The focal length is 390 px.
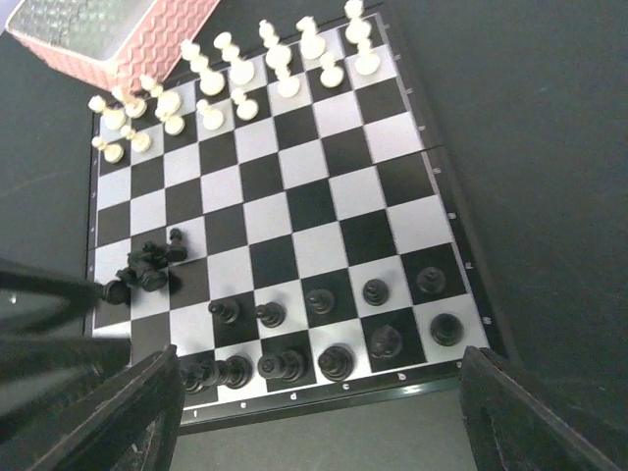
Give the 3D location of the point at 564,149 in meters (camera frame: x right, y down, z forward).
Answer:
(0.160, -0.055, 0.239)

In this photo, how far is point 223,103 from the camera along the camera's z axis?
0.306 metres

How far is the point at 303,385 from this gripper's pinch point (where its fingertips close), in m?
0.137

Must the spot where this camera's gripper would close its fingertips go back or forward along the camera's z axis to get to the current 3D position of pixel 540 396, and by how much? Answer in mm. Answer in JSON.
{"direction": "back", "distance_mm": 30}

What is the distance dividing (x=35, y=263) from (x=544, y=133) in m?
0.409

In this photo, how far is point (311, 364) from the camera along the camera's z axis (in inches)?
8.84

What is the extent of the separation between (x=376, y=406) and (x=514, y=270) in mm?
114

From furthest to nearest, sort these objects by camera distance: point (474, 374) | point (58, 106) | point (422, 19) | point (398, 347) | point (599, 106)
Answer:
point (58, 106)
point (422, 19)
point (599, 106)
point (398, 347)
point (474, 374)

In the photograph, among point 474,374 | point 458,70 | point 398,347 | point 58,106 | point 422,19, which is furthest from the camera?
point 58,106

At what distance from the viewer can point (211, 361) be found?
0.212 m

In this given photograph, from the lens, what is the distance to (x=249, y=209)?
0.882ft

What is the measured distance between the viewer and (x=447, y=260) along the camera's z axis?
0.222m

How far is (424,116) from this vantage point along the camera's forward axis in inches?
10.10

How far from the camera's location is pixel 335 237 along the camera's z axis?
0.245 m

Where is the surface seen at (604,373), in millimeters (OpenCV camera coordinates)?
(154, 71, 198)

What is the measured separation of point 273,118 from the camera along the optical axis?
0.947 ft

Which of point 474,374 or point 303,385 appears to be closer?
point 474,374

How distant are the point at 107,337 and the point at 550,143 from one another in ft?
0.892

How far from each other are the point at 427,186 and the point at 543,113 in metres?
0.095

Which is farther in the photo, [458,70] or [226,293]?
[458,70]

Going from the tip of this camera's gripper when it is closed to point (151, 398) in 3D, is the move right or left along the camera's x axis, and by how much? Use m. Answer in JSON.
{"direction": "left", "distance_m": 0.035}

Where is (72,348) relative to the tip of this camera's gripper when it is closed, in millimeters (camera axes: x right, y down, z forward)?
(-93, 9, 48)

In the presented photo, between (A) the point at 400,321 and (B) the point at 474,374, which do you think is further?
(A) the point at 400,321

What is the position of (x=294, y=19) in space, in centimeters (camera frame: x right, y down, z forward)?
(-1.3, -19.3, 33.8)

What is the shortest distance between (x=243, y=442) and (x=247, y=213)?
0.147m

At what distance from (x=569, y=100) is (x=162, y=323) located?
308 millimetres

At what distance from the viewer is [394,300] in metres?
0.223
